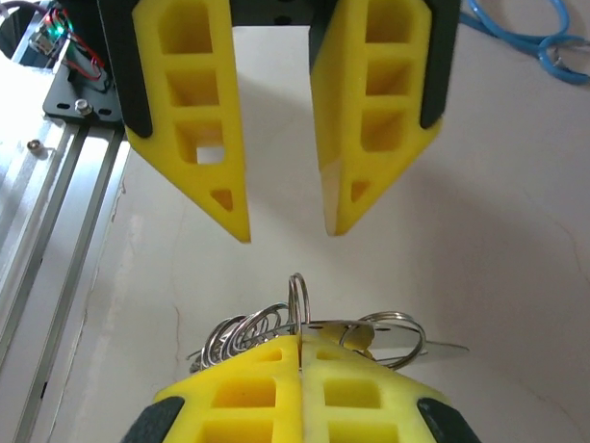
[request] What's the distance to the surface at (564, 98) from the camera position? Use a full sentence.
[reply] In this image, the depth of the surface at (564, 98) is roughly 42.7cm.
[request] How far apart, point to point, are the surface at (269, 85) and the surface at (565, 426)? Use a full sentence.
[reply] A straight line from the surface at (269, 85) to the surface at (565, 426) would be 38.1cm long.
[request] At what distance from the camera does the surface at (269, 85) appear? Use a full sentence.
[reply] The distance between the lens and the surface at (269, 85) is 37.6cm.
